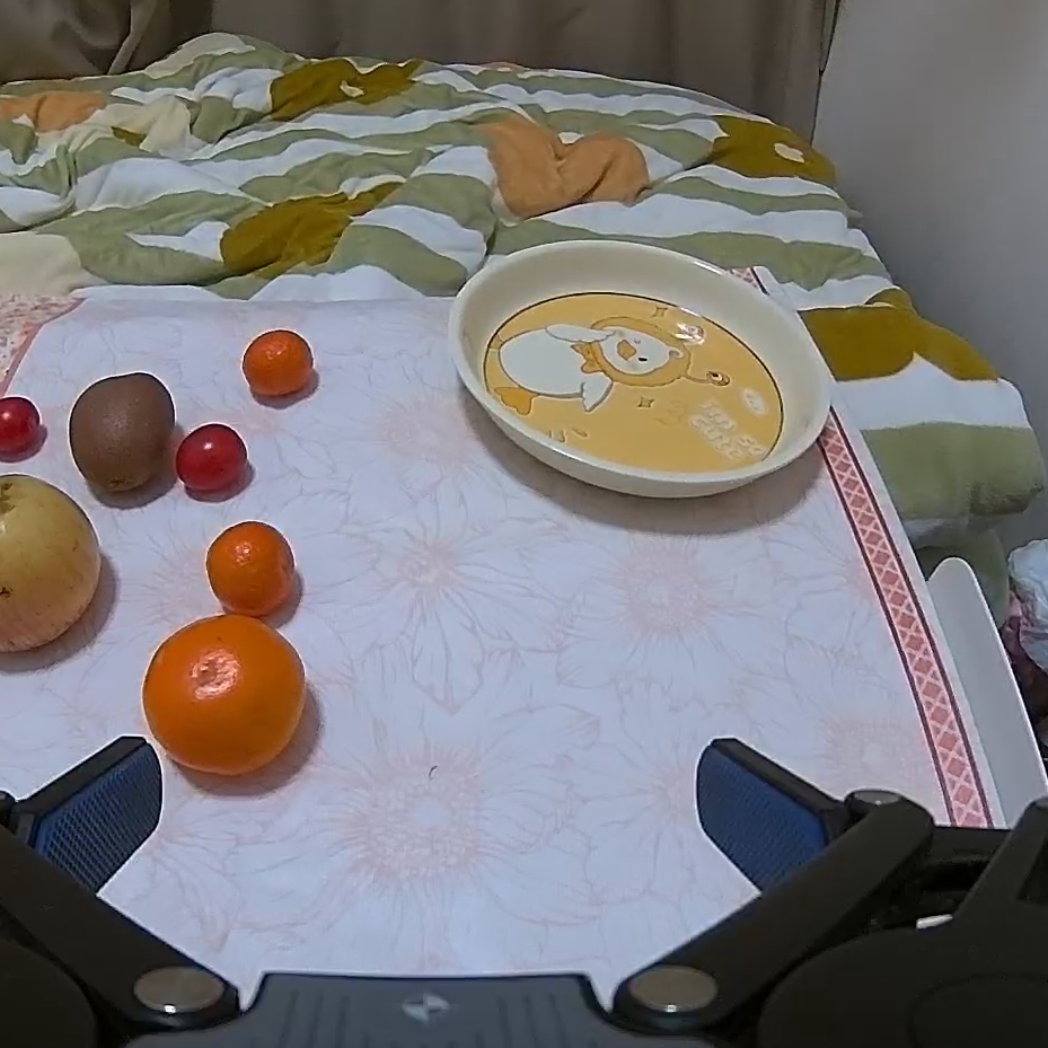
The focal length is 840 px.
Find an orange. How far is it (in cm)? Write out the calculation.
Pixel: (226, 685)
Edges: (142, 694), (305, 694)
Span in the image = 305 - 142 = 163 px
Real span ≈ 5.8 cm
Distance = focal length · real span / span in the image = 840 · 5.8 / 163 = 29.9 cm
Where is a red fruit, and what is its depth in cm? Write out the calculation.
Pixel: (213, 455)
Edges: (178, 475), (242, 443)
Span in the image = √((242 - 178)² + (475 - 443)²) = 72 px
Real span ≈ 3.4 cm
Distance = focal length · real span / span in the image = 840 · 3.4 / 72 = 39.7 cm
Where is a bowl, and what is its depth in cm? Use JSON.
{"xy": [639, 369], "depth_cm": 44.4}
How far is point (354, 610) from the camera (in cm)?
34.8
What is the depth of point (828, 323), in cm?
65.4
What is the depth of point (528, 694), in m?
0.324
